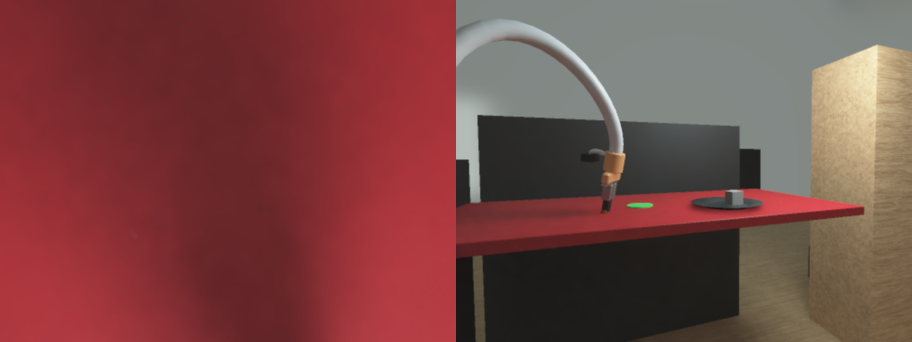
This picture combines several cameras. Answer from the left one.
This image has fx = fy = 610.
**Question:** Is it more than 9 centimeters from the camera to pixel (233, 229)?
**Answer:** Yep

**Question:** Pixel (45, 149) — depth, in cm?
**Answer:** About 16.2 centimeters.

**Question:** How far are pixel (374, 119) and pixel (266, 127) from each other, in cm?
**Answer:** Estimated: 2.9 centimeters.

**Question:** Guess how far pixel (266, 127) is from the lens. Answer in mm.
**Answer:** About 162 millimeters from the camera.

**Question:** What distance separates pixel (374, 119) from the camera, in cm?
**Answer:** Maybe 16.1 centimeters.

